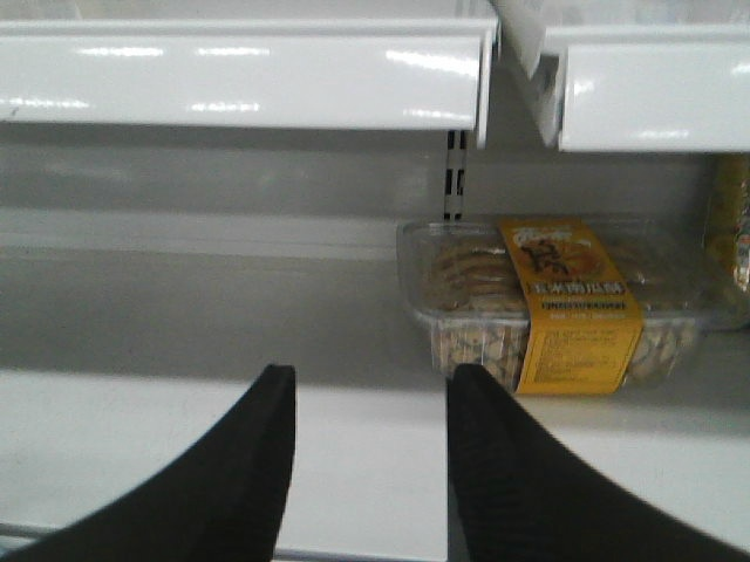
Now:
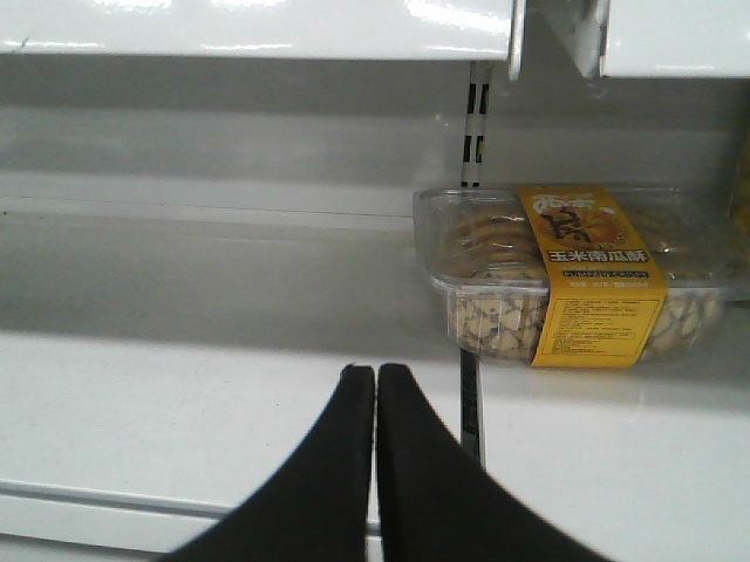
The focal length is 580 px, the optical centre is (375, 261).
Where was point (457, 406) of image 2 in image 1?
[443, 435]
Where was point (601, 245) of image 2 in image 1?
[579, 277]
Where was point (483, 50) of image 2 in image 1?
[454, 118]
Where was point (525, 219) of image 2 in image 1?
[506, 252]
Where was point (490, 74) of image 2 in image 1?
hidden
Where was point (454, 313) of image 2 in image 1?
[438, 344]
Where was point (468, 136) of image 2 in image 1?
[449, 170]
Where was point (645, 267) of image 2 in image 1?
[621, 298]
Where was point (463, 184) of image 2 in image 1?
[446, 216]
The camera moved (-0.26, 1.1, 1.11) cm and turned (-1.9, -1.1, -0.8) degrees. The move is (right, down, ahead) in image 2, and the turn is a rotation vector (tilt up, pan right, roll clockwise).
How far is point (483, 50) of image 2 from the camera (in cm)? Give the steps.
Same point in image 1: (454, 118)
Lens distortion: small
With the camera's turn undone = (454, 118) rotated by (1.9, 1.1, 0.8) degrees = (468, 98)
Shift in y = 98 − 50 = 48 px
Pixels from centre = 98 − 261 = -163 px
Depth = (focal length × move down − pixels from centre × move ahead) / shift = (580 × 1.1 − (-163) × 1.11) / 48 = (638 − (-180.93)) / 48 = 818.93 / 48 = 17.1 cm
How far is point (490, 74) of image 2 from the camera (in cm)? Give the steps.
Same point in image 1: hidden, so can't triangulate
Estimated depth ≈ 52.8 cm
